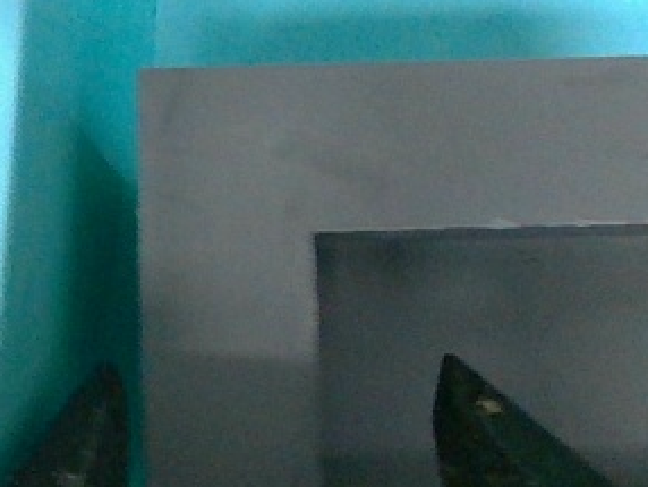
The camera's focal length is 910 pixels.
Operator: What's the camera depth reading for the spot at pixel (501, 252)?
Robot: 116 mm
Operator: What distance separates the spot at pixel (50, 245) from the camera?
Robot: 96 mm
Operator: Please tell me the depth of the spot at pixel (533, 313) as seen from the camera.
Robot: 116 mm
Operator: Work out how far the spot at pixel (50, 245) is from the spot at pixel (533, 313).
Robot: 59 mm
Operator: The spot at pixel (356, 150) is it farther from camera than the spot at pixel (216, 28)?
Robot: Nope
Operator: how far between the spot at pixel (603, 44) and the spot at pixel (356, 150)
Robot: 110 mm
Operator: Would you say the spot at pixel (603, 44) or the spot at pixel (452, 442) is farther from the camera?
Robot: The spot at pixel (603, 44)
